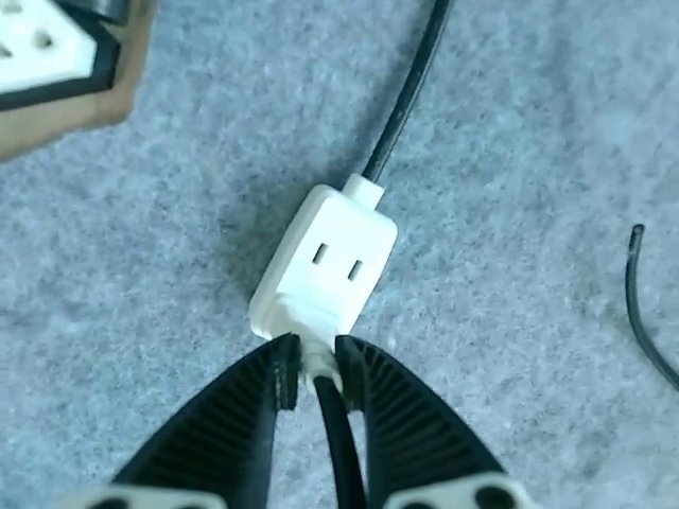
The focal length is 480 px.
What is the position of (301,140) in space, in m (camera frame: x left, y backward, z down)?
(0.017, -0.160, -0.038)

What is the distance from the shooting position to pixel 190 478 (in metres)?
0.081

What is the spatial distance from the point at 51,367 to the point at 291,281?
0.093m

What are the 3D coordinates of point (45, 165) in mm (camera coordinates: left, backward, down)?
(96, -149, -28)

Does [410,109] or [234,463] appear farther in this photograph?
[410,109]

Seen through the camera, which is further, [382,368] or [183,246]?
[183,246]

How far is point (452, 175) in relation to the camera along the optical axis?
0.180 metres

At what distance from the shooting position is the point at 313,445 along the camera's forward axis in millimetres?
196

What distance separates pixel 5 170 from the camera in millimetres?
147

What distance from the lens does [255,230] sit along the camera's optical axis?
167 mm

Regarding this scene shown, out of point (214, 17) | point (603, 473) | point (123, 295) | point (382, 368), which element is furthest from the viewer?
point (603, 473)

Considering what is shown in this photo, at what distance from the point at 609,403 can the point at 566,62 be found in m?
0.155

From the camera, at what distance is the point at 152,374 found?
0.178 metres

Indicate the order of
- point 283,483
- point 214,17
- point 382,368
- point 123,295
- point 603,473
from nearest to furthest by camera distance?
point 382,368, point 214,17, point 123,295, point 283,483, point 603,473

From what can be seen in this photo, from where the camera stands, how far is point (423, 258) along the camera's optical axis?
18.8cm

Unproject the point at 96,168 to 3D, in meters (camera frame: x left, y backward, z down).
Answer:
(0.081, -0.152, -0.028)

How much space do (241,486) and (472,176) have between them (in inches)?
5.38

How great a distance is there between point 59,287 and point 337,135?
107mm

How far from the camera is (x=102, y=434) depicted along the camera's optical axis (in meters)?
0.182

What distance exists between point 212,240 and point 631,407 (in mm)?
207

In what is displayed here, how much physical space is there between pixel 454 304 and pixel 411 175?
57 mm

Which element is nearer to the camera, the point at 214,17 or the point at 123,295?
the point at 214,17

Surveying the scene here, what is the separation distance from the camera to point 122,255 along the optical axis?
0.531 feet
